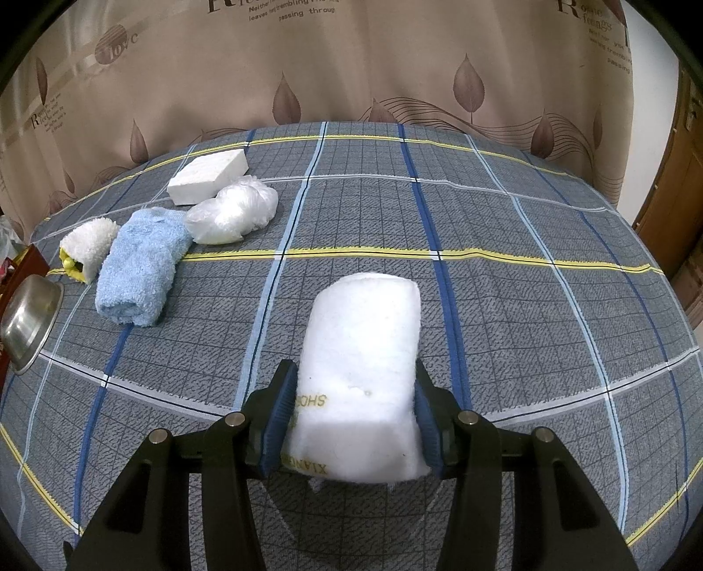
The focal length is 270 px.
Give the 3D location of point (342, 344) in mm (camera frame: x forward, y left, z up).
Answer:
(99, 3, -17)

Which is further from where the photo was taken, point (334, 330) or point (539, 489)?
point (334, 330)

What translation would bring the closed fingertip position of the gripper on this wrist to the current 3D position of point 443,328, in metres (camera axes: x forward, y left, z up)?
(0.010, -0.049, 0.020)

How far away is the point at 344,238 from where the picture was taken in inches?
7.38

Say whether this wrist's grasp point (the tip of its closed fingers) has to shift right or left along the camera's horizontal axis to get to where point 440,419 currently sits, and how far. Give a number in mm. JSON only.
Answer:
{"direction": "right", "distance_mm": 27}

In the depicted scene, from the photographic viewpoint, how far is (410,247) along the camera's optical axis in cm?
18.1

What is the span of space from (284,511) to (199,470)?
0.046 m

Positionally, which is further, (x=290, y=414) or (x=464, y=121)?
(x=464, y=121)

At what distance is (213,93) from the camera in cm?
28.0

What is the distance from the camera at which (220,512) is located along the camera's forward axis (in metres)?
0.041

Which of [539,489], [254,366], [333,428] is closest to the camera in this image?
[539,489]

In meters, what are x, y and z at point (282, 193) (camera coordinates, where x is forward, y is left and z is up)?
(0.231, 0.062, 0.095)

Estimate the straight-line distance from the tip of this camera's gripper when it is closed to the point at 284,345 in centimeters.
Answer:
3.7

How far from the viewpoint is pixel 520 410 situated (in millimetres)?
106

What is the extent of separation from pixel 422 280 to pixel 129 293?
0.182 m

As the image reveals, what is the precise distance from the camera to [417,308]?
107 mm

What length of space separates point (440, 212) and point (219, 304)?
0.180 meters

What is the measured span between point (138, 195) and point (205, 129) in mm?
150

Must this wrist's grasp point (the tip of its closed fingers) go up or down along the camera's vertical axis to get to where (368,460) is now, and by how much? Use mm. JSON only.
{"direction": "down", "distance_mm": 18}

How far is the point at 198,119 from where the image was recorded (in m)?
0.308

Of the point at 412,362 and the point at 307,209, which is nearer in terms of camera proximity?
the point at 412,362

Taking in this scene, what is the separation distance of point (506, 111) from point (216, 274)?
45.2cm

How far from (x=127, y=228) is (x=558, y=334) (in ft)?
1.068

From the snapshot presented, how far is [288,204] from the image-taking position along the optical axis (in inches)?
8.59

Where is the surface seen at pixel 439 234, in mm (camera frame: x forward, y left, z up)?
(190, -66, 46)

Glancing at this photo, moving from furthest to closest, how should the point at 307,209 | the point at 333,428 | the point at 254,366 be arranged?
the point at 307,209 → the point at 254,366 → the point at 333,428

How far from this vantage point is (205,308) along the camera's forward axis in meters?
0.152
